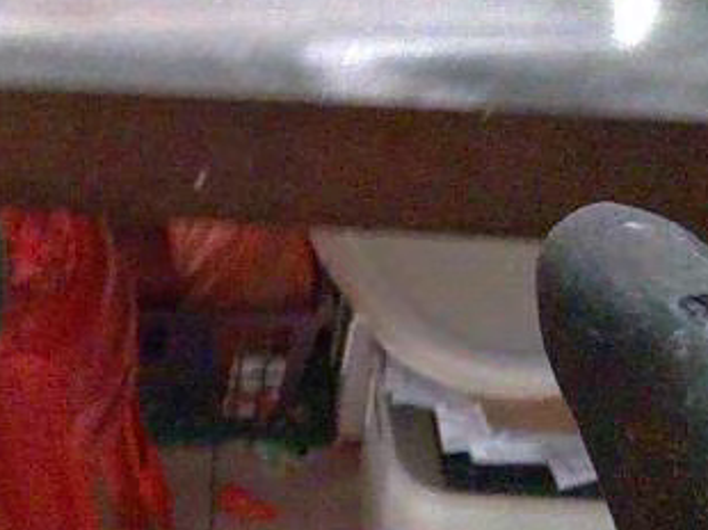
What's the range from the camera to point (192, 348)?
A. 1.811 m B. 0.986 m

B. 0.986 m

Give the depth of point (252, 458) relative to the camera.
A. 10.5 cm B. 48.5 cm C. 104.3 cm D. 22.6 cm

C. 104.3 cm

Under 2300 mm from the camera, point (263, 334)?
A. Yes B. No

A. Yes

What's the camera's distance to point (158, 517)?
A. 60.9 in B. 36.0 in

B. 36.0 in

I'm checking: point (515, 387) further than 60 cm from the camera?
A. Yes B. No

A. Yes

